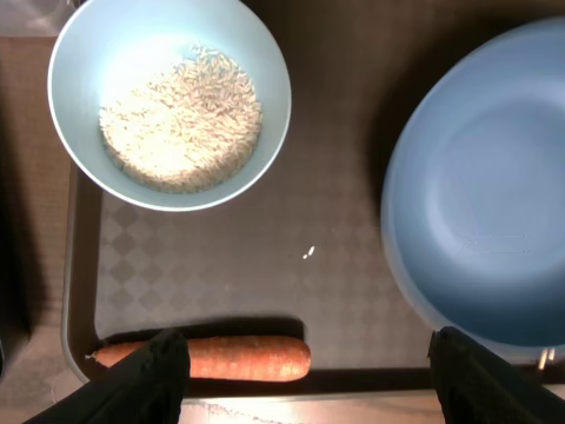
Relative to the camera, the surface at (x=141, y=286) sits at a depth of 24.7 cm.
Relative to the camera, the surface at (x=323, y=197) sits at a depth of 26.3 cm.
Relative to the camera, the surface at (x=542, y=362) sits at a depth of 29.7 cm.
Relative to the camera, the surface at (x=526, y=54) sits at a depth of 23.0 cm.
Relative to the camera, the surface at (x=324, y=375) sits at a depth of 26.8 cm.
